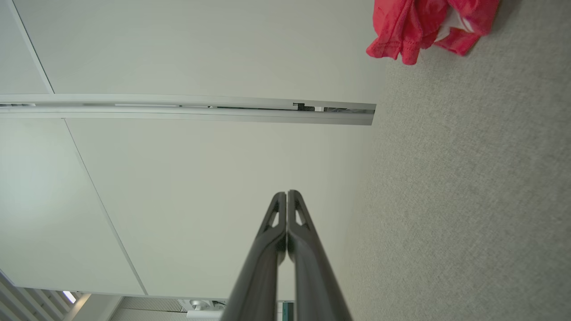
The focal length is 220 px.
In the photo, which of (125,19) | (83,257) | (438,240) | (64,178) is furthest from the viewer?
(83,257)

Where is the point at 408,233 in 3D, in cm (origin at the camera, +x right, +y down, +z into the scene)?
(13.8, 8.1, 24.1)

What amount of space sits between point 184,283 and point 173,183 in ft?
1.490

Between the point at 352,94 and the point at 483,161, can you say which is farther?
the point at 352,94

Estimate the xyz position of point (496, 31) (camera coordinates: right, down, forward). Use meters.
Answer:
(0.145, -0.088, 0.141)

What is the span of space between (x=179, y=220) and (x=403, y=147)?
62.8 cm

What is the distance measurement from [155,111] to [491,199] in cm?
56.4

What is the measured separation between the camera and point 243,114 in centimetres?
48.8

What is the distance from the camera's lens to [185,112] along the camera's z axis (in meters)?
0.484

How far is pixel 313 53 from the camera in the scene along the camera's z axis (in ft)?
1.431

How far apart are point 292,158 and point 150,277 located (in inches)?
28.98

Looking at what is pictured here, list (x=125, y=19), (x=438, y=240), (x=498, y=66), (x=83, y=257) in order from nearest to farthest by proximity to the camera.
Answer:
(x=498, y=66) → (x=438, y=240) → (x=125, y=19) → (x=83, y=257)

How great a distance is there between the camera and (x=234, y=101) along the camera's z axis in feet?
1.572

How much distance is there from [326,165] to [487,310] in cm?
42.8

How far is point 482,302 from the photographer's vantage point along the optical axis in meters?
0.144

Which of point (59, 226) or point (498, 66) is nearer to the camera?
point (498, 66)

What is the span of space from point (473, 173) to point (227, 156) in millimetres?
476

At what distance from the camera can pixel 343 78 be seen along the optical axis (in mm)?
460

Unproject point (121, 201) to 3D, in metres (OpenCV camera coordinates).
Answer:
(-0.464, 0.118, 0.621)

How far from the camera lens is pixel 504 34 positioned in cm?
13.5

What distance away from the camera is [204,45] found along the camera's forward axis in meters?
0.429

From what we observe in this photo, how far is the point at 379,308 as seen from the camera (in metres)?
0.306

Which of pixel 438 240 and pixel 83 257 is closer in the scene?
pixel 438 240
